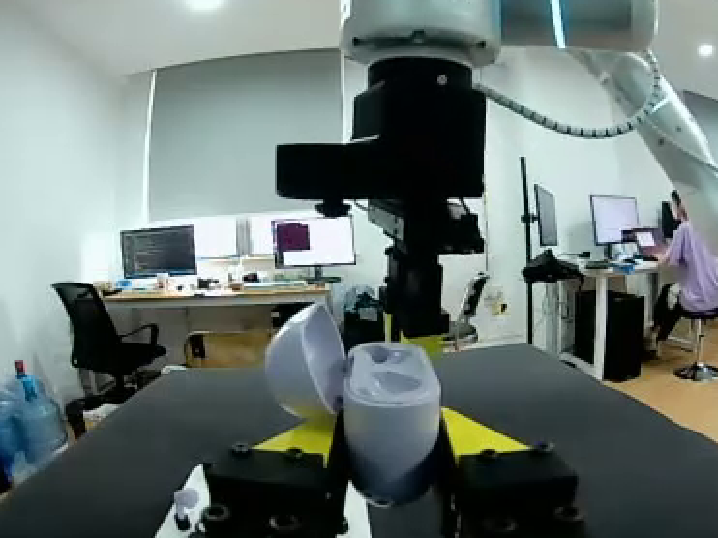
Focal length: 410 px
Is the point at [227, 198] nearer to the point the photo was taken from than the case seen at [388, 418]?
Nope
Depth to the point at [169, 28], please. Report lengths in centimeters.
About 220 cm from the camera.
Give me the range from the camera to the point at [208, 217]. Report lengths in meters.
Estimated at 2.93 m.
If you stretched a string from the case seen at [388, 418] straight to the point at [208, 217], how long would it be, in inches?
Estimated: 122 in.
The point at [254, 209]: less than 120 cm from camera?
Nope
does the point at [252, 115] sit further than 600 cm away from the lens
Nope
